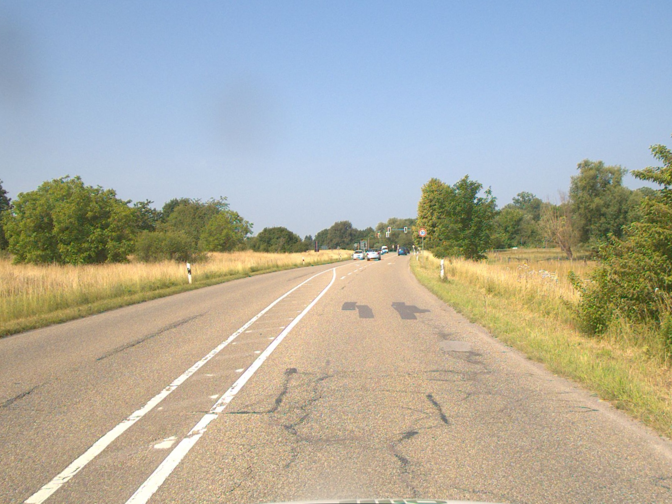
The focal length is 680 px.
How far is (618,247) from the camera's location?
12984 millimetres

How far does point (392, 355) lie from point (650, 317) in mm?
4000

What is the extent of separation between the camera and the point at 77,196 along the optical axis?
176 ft

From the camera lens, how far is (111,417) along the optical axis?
20.4 feet

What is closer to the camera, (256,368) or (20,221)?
(256,368)

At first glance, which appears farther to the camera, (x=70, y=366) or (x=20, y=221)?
(x=20, y=221)

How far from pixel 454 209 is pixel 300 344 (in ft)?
125

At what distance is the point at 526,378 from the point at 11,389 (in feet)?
19.4

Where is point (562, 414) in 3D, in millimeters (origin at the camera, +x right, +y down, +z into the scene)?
(2136, 1464, 6345)

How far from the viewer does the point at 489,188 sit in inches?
1885

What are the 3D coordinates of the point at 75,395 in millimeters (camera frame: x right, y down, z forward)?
(-2753, 1443, 7270)

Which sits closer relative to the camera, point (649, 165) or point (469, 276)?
point (649, 165)

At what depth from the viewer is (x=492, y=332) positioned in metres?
12.8

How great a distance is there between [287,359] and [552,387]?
3.67m

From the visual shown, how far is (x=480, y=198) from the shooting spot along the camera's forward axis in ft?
163

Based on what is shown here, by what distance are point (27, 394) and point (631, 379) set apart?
6.45m

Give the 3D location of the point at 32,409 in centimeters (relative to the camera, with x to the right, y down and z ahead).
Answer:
(-290, 143, 658)

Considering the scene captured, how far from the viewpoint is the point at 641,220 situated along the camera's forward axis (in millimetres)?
10664

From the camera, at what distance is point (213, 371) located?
870 cm

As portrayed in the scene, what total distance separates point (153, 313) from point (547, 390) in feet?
37.4

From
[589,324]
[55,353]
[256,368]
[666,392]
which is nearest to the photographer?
[666,392]

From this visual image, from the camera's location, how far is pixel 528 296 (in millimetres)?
18998

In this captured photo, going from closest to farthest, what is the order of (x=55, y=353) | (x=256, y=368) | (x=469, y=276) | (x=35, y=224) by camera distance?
(x=256, y=368)
(x=55, y=353)
(x=469, y=276)
(x=35, y=224)
